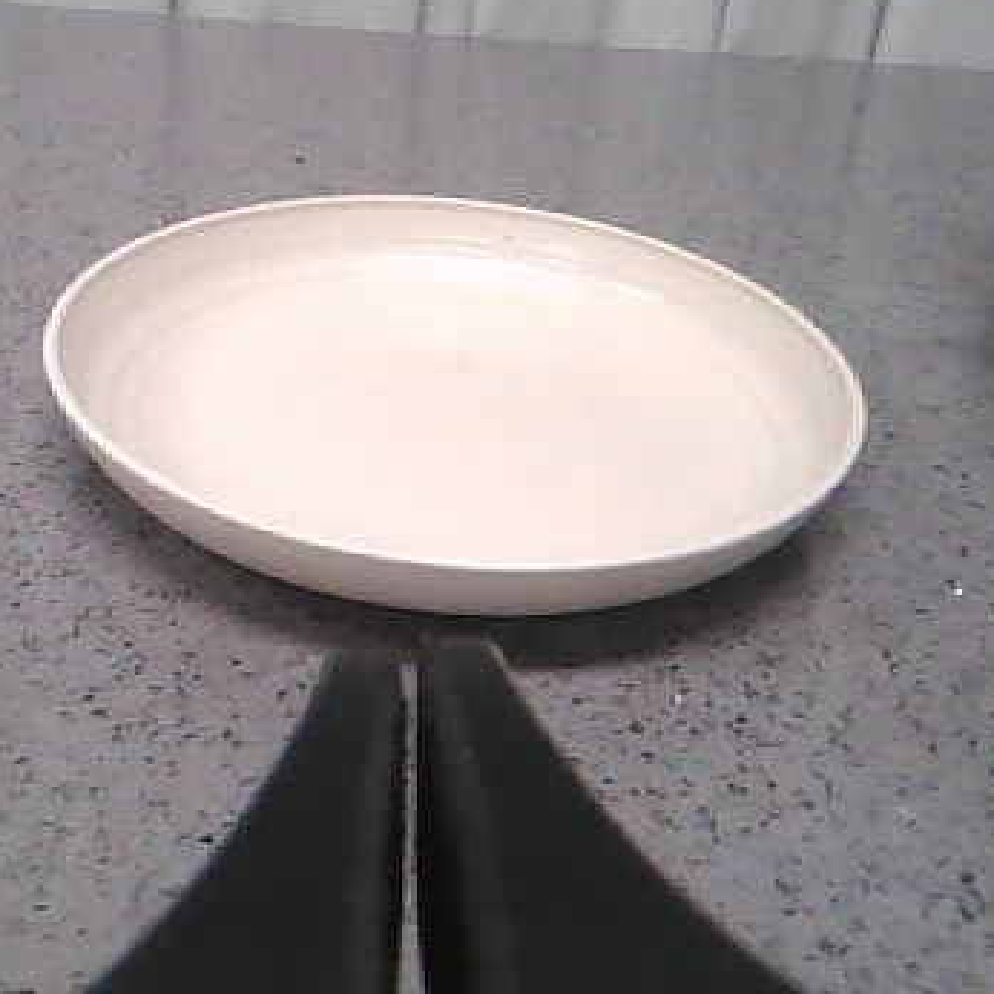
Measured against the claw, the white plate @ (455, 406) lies right.
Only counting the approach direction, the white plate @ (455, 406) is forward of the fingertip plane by 23cm.
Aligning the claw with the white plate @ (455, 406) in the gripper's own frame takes 2cm right and 7cm down.
